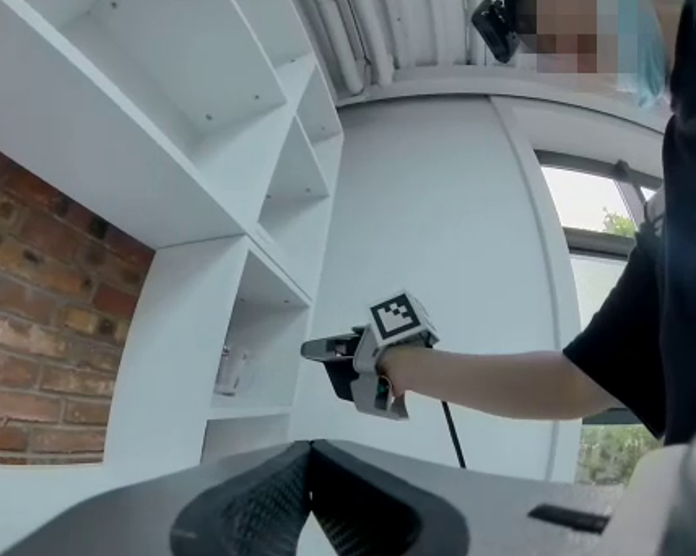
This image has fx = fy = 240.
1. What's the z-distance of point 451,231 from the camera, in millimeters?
986 mm.
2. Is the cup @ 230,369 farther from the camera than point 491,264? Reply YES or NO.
NO.
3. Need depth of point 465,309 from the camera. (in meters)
0.836 m.
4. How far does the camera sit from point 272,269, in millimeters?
407 mm.
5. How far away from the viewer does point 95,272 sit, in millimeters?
322 mm.
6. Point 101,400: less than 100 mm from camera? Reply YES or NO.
NO.
